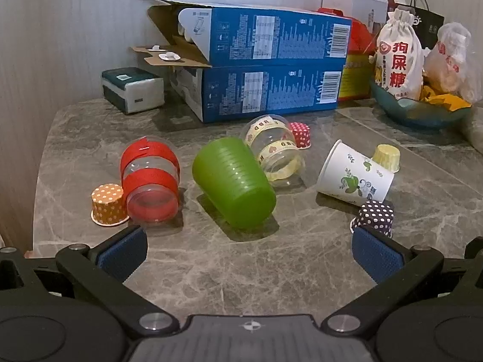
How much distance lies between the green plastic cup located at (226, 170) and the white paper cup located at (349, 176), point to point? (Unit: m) 0.138 metres
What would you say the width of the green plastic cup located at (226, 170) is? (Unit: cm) 6.1 centimetres
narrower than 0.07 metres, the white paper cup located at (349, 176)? Yes
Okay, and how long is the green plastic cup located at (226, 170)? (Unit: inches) 4.0 inches
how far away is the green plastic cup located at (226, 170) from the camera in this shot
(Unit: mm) 318 millimetres
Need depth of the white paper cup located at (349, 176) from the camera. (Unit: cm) 34.5 centimetres
